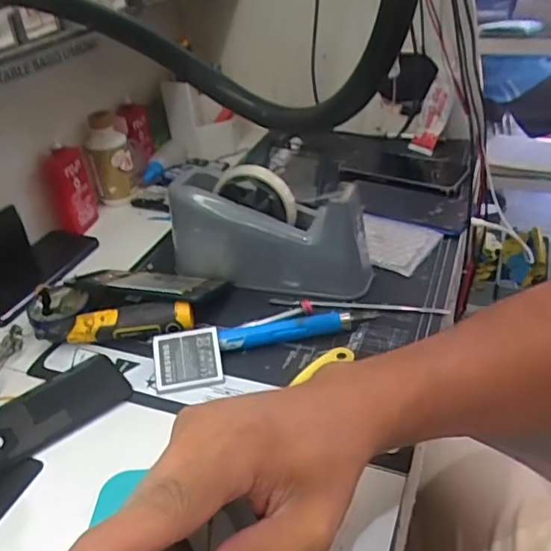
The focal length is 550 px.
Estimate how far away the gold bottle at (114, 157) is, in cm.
73.6
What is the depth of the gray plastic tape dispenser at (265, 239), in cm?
55.6
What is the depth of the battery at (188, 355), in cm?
47.1
